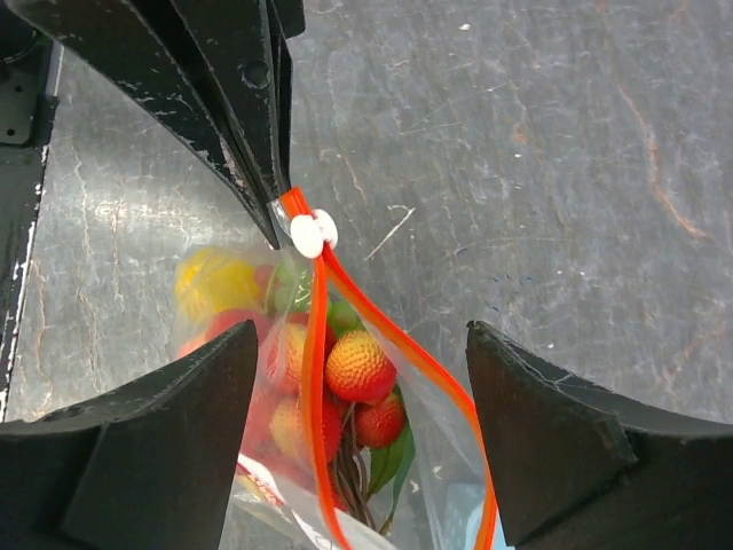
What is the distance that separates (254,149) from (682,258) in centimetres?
47.8

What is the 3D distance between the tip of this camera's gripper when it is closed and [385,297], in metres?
0.266

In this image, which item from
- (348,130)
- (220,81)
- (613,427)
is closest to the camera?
(613,427)

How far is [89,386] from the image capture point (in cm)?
37.6

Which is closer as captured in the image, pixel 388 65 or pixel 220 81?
pixel 220 81

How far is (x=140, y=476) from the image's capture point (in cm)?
7.3

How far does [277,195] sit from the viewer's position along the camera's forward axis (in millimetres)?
164

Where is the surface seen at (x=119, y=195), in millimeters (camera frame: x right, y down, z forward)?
(-220, -72, 396)

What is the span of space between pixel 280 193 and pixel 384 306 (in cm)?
26.1

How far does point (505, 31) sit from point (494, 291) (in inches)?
10.71

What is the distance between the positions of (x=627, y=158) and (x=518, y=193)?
0.423ft

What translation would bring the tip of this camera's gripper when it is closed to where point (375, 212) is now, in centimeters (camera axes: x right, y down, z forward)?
(1.0, -7.7, 27.3)

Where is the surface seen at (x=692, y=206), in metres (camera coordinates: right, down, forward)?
(0.343, -0.073, 0.465)

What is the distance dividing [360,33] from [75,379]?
0.412m

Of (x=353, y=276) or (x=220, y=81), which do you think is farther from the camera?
(x=353, y=276)

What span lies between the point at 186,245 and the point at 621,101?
1.523 ft

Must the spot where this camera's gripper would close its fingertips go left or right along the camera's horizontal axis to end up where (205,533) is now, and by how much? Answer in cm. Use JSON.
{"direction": "left", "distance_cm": 3.6}

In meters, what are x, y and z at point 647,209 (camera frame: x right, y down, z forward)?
(0.291, -0.070, 0.459)

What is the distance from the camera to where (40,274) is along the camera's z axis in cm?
38.1

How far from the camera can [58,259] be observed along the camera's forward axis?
384mm

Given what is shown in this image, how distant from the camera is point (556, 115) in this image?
45.7 centimetres

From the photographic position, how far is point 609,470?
63 millimetres

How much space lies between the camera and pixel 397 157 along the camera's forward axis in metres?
0.431

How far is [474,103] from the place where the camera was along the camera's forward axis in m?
0.448

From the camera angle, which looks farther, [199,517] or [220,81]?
[220,81]

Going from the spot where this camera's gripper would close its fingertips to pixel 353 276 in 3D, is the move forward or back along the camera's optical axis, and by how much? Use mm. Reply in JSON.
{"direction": "forward", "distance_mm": 264}

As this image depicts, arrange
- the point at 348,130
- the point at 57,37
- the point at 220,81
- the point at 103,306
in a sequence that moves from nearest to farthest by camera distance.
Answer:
the point at 57,37 → the point at 220,81 → the point at 103,306 → the point at 348,130
